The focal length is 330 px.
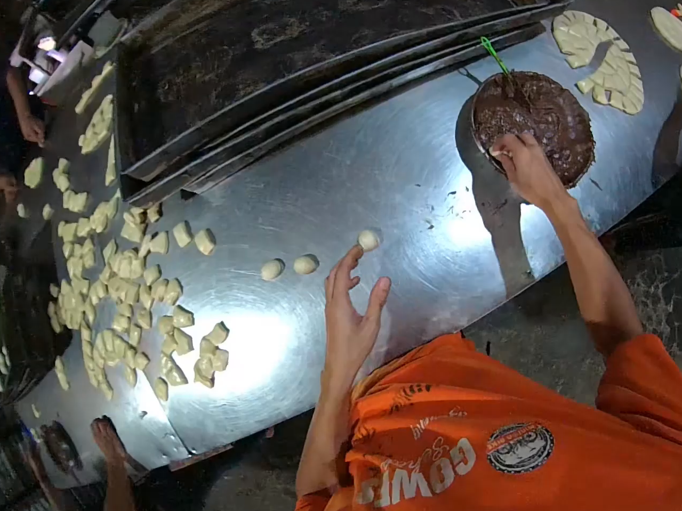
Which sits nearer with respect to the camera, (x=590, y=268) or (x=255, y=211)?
(x=590, y=268)

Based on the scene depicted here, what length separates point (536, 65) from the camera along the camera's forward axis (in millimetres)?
518

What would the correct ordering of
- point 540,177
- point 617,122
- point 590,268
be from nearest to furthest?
point 590,268
point 540,177
point 617,122

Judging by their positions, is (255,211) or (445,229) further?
(255,211)

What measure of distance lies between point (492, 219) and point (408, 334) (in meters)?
0.249

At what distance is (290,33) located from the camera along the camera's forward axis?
0.493m

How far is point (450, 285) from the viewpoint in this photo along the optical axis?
533mm

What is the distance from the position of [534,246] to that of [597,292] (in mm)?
197

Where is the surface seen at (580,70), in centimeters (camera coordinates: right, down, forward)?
(51.5, -42.5, 50.2)

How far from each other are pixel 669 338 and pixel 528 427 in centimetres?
192.4

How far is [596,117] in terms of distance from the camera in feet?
1.619

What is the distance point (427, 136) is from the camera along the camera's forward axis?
55.4cm

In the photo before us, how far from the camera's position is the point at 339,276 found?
1.340 ft

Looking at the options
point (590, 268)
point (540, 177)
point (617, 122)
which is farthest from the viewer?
point (617, 122)

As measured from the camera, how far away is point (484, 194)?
1.731 ft

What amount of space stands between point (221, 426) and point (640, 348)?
71.9cm

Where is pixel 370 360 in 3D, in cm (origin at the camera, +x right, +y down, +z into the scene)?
(4.7, 18.0, 54.3)

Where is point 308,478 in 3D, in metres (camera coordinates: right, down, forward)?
(-0.058, 0.299, 0.370)

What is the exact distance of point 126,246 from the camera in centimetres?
63.0

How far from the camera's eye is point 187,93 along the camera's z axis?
0.486m

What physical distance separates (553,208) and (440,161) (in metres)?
0.231

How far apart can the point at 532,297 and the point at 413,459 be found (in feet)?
3.861

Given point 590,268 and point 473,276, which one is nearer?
point 590,268
